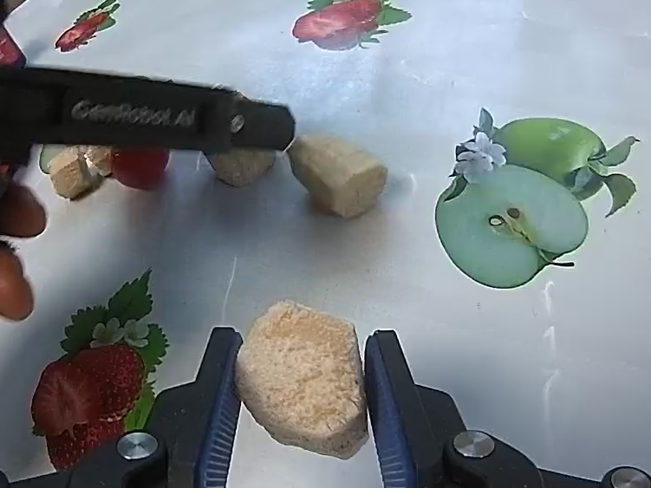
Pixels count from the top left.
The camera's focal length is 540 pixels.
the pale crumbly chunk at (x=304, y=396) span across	3cm
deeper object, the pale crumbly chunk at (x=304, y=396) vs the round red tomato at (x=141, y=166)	the round red tomato
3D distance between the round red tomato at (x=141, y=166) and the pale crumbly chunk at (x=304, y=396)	18cm
